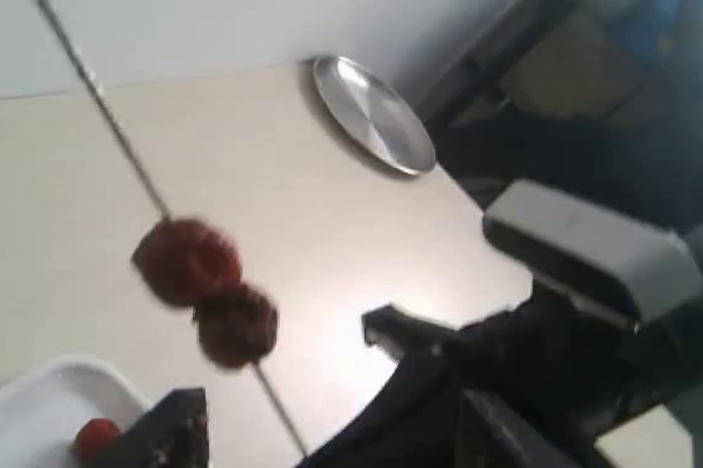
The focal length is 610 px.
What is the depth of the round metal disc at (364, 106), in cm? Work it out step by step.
Real span ≈ 20.2 cm
Edges: (315, 61), (432, 168)
Span in the image = sqrt((432 - 315)^2 + (168 - 61)^2) = 159 px
Distance from the camera = focal length * real span / span in the image = 610 * 20.2 / 159 = 77.5 cm
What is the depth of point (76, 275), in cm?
36.9
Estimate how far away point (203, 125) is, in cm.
54.8
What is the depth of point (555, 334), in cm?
21.1
